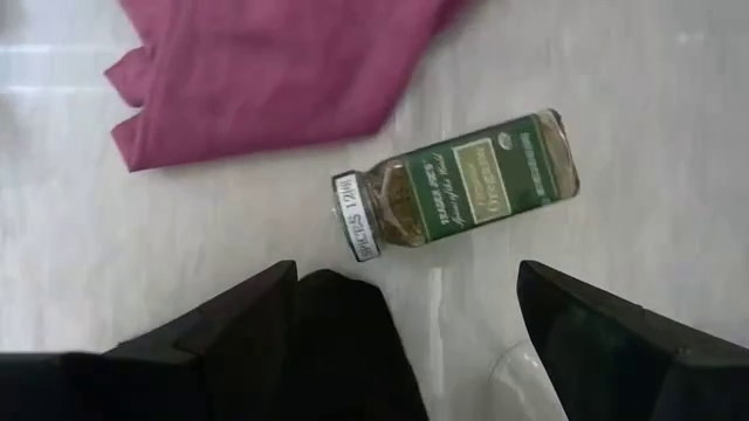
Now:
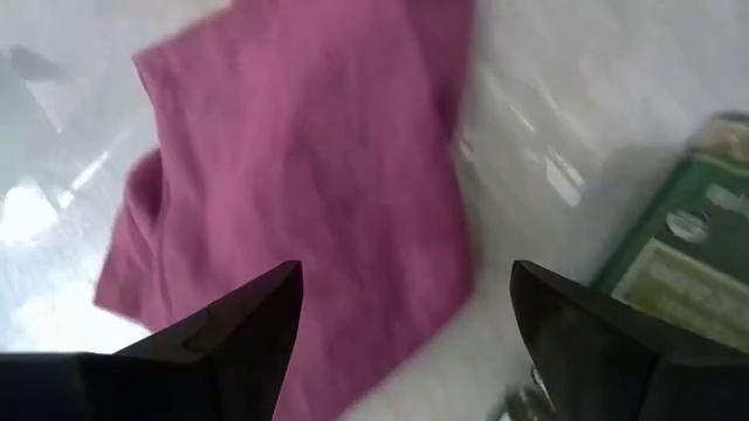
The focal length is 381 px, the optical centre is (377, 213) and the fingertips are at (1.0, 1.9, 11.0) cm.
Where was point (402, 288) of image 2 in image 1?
[344, 93]
